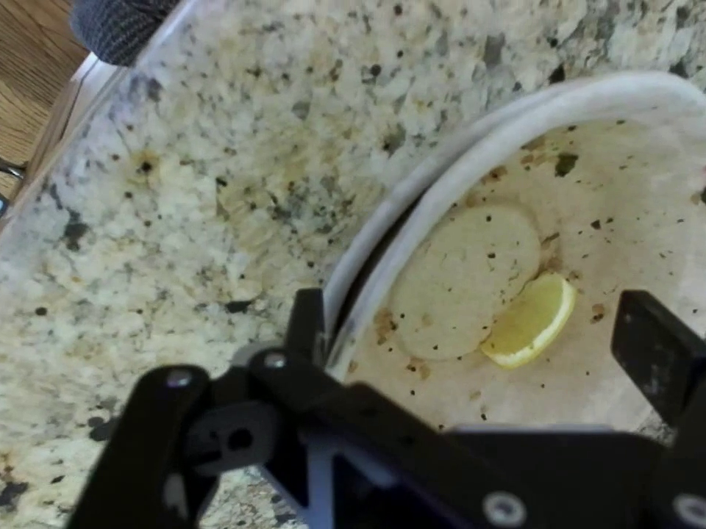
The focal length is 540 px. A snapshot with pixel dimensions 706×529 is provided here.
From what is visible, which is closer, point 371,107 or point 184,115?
point 184,115

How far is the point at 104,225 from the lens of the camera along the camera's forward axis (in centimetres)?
19.7

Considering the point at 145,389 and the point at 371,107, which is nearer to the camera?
the point at 145,389

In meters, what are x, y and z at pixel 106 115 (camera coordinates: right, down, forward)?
(-0.084, -0.051, 0.187)

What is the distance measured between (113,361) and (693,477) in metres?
0.208

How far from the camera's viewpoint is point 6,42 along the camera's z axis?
0.944 metres

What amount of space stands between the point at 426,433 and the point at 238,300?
0.156 metres

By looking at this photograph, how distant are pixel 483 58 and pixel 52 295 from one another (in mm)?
189

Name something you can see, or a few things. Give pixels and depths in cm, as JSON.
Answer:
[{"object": "lemon wedge", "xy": [529, 319], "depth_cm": 27.1}]

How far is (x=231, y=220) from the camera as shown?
0.212 metres

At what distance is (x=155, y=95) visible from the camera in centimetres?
18.4

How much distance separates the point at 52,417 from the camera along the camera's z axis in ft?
0.738

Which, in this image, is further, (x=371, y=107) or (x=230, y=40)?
(x=371, y=107)

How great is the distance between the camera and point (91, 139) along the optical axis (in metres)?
0.188

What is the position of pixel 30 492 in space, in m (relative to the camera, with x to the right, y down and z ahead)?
(-0.139, 0.099, 0.238)

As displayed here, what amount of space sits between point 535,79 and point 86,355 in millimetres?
218

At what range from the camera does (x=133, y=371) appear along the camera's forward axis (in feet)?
0.748

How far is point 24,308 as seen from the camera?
20.0cm
